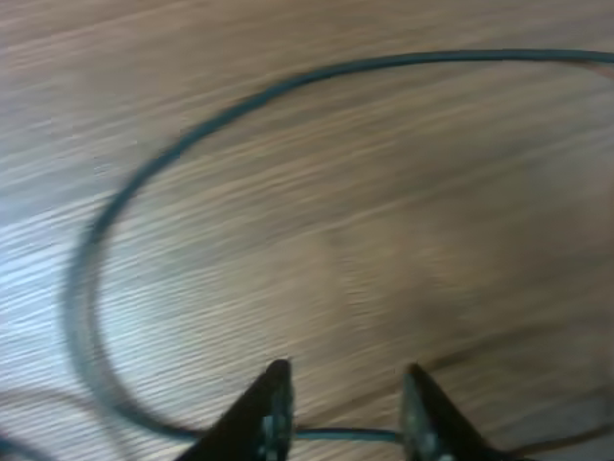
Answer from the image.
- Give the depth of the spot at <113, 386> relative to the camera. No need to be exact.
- Approx. 18 cm
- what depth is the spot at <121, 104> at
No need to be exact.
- Approx. 19 cm
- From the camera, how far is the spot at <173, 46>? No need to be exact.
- Approx. 19 cm
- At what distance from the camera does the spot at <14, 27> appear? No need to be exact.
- Approx. 19 cm
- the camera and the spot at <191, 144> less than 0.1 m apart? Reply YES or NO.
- NO
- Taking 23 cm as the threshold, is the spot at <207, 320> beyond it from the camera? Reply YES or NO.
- NO
